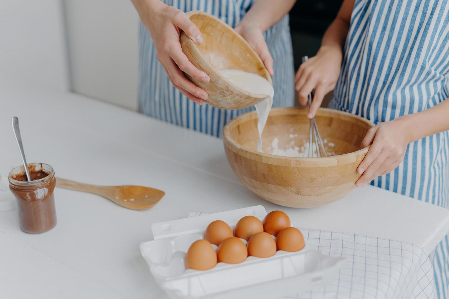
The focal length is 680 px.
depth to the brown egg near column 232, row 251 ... 99.1 centimeters.
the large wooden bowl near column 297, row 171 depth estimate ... 111.3 centimeters.
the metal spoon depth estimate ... 111.8 centimeters.
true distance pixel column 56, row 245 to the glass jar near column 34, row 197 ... 8.6 centimeters.
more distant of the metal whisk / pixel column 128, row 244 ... The metal whisk.
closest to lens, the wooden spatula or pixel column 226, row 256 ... Pixel column 226, row 256.
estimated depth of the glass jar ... 110.1 centimeters.
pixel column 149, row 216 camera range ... 120.4 centimeters.
